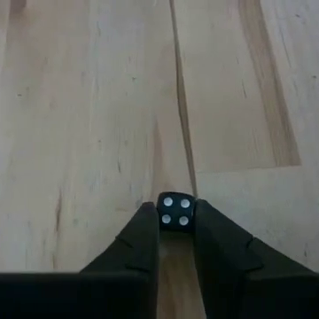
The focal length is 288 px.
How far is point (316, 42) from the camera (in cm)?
13.4
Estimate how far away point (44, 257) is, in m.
0.110
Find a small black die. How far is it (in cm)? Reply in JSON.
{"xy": [176, 213], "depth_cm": 10.1}
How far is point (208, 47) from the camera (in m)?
0.137
